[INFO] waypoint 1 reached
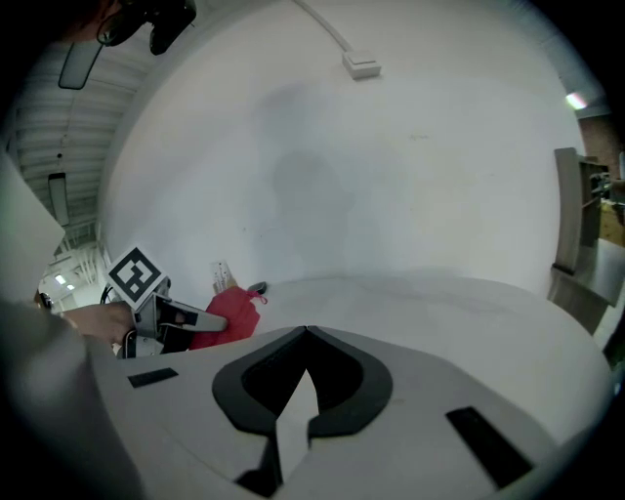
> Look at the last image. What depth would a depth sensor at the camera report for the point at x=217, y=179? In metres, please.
About 0.427m
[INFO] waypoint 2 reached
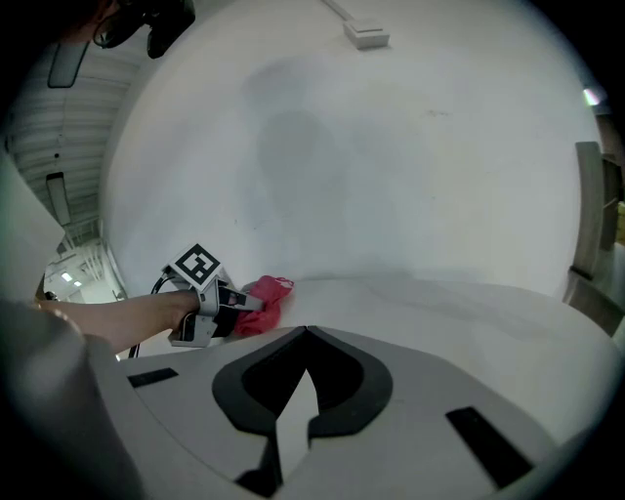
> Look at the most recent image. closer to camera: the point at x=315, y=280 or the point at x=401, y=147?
The point at x=401, y=147
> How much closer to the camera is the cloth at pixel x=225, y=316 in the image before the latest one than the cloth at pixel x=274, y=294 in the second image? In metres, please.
0.091m
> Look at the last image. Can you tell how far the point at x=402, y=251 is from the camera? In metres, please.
About 0.309m
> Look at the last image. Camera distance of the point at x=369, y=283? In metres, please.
About 0.289m
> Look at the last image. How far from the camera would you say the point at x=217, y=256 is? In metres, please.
About 0.459m
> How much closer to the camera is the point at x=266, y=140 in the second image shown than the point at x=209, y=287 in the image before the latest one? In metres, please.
0.281m
